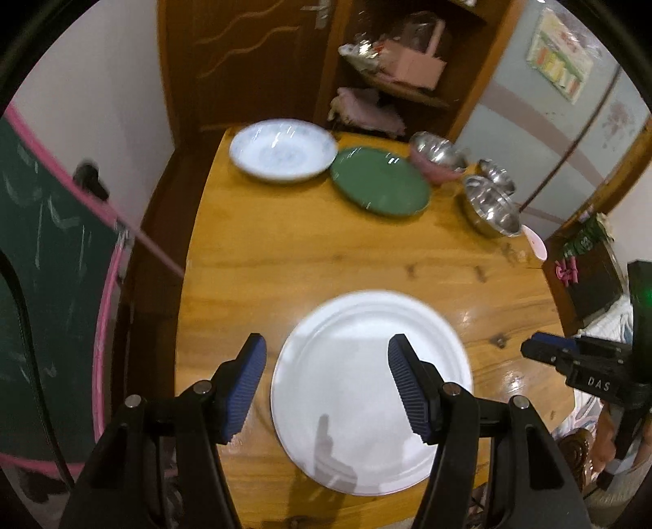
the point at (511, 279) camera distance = 0.368 metres
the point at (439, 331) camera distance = 0.276 metres
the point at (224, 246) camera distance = 0.306 metres
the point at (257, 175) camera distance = 0.336 metres
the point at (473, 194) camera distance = 0.418 metres
